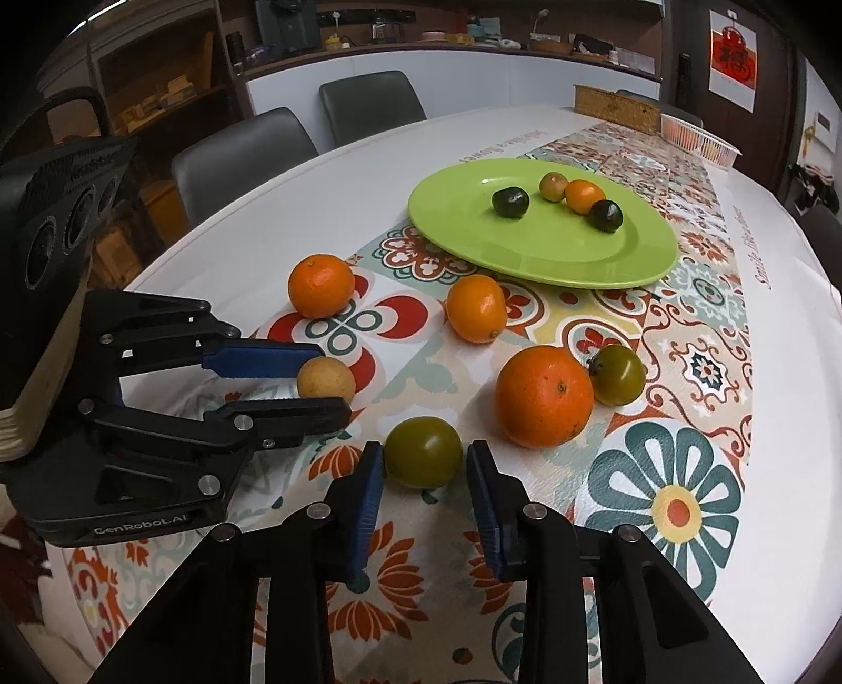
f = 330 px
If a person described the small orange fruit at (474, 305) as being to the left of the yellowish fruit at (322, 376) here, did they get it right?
no
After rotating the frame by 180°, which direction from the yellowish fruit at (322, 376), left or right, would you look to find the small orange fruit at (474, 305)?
left
